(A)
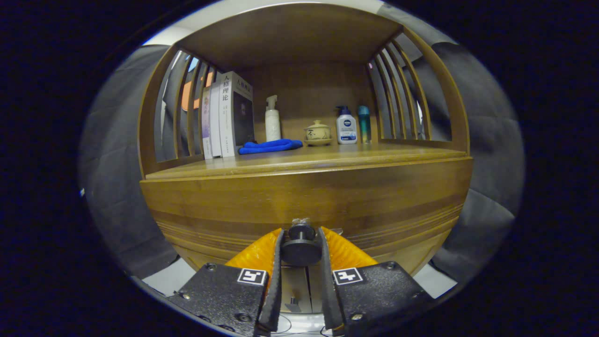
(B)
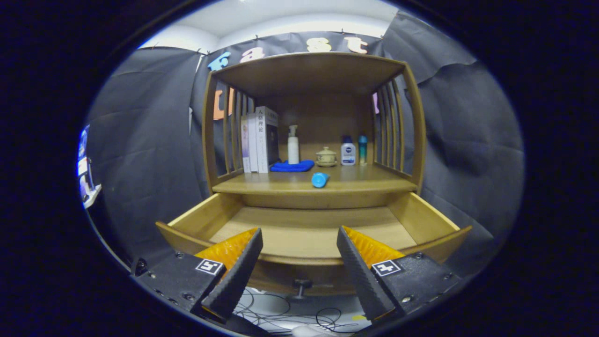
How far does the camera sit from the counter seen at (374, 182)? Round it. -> 34 cm
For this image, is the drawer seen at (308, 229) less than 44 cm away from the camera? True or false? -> True
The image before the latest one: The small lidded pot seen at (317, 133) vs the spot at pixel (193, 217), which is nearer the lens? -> The spot at pixel (193, 217)
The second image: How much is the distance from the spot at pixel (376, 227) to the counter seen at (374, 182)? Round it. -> 13 cm
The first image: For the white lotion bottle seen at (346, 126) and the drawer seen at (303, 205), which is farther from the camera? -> The white lotion bottle
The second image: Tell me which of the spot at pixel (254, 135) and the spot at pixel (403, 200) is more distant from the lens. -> The spot at pixel (254, 135)
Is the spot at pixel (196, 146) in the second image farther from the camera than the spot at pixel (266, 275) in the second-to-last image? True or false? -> True
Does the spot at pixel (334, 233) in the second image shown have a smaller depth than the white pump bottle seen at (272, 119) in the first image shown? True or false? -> True
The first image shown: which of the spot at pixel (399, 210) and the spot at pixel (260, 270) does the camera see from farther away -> The spot at pixel (399, 210)
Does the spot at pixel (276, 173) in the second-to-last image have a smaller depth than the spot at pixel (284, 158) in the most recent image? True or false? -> True
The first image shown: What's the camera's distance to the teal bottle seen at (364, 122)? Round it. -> 44 cm
